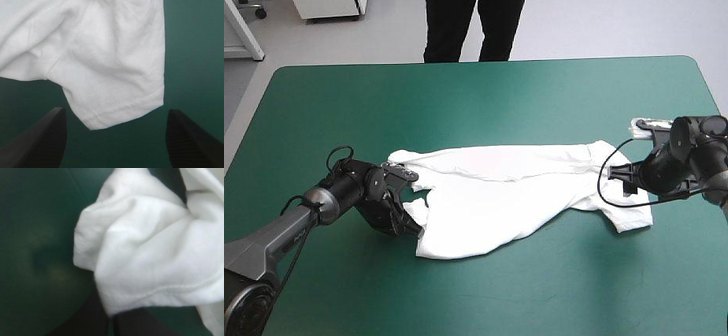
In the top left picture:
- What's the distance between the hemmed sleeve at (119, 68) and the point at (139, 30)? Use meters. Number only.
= 0.04
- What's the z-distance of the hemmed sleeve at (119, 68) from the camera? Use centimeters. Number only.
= 20
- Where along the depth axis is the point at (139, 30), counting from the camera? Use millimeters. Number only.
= 185
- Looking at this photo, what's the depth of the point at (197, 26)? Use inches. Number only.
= 8
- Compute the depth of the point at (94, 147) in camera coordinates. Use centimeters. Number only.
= 24
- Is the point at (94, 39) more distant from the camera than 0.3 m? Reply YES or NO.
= NO
